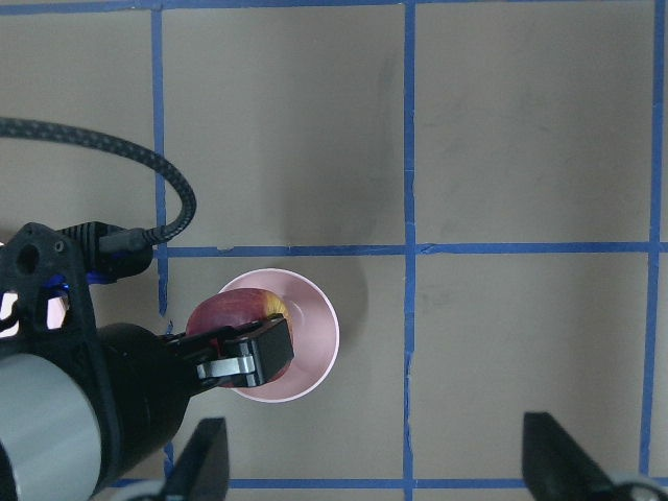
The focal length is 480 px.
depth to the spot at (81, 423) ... 0.195 m.
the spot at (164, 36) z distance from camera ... 0.459 m.
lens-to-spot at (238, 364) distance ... 0.262 m.
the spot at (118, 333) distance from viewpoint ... 0.242 m.
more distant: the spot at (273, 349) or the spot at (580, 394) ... The spot at (580, 394).
